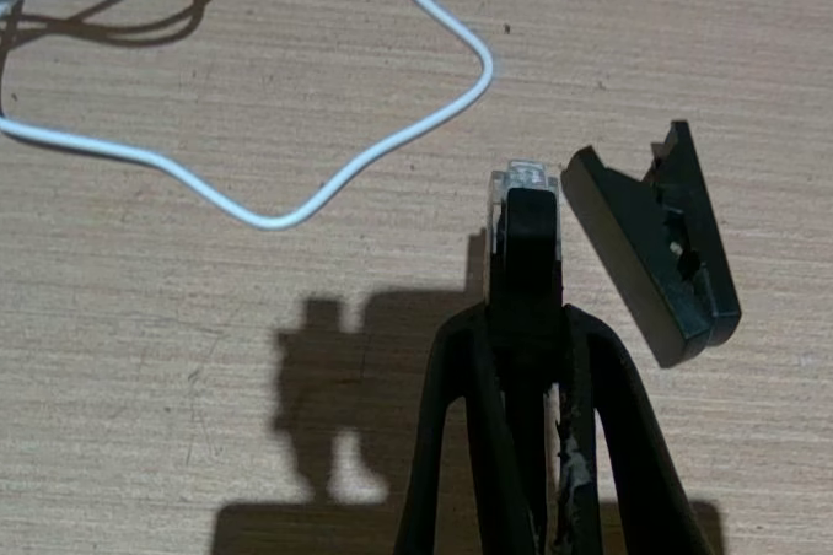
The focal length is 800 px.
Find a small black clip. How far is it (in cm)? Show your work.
Pixel: (653, 246)
Endpoints: (632, 177), (685, 360)
Size in pixels = sqrt((685 - 632)**2 + (360 - 177)**2) = 191 px
True size ~ 4.5 cm
Distance = focal length * true size / size in pixels = 800 * 4.5 / 191 = 18.8 cm
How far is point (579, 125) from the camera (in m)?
0.215
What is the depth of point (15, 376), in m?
0.183
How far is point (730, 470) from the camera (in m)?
0.191
